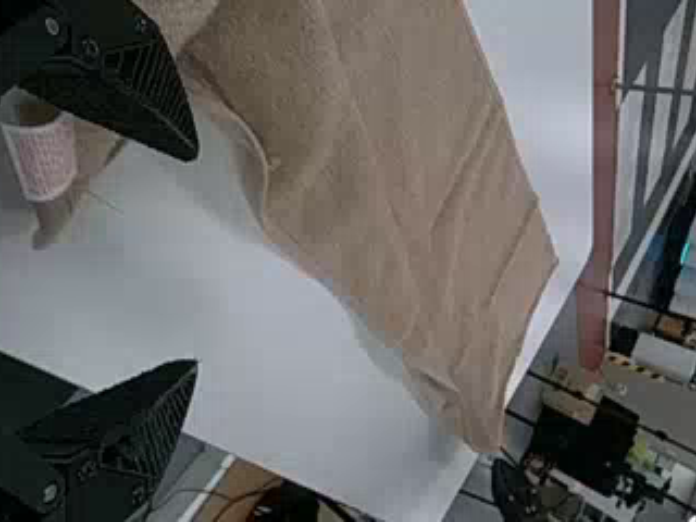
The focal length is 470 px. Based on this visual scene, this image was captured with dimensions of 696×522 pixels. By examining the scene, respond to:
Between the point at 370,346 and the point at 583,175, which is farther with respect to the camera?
the point at 583,175

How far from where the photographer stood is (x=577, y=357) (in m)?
5.251

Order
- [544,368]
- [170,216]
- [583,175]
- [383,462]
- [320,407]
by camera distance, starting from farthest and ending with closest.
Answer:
1. [544,368]
2. [583,175]
3. [383,462]
4. [320,407]
5. [170,216]

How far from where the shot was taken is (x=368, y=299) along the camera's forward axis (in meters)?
0.375

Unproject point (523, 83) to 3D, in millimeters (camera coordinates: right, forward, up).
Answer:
(182, 476, 184)

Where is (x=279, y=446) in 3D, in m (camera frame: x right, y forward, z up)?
(-0.056, 0.392, -0.153)

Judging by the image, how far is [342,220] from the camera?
318 mm

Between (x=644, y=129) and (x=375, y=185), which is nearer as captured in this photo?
(x=375, y=185)

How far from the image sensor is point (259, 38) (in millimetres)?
241

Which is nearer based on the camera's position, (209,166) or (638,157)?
(209,166)

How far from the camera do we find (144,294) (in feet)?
0.847

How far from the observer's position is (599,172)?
3583mm

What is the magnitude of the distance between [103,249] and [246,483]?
1.453 m

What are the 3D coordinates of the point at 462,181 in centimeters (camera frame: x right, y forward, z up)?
(10.6, 42.9, 7.3)

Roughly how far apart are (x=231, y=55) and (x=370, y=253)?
0.166 meters

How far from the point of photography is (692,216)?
7752 mm

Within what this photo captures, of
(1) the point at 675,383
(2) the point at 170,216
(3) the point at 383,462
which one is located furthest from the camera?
(1) the point at 675,383

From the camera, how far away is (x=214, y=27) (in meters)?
0.232

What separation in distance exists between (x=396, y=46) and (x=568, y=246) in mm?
593

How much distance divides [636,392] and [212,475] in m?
6.040

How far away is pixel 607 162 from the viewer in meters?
3.699

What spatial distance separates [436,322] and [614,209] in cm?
467.1

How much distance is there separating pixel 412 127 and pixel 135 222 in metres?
0.208
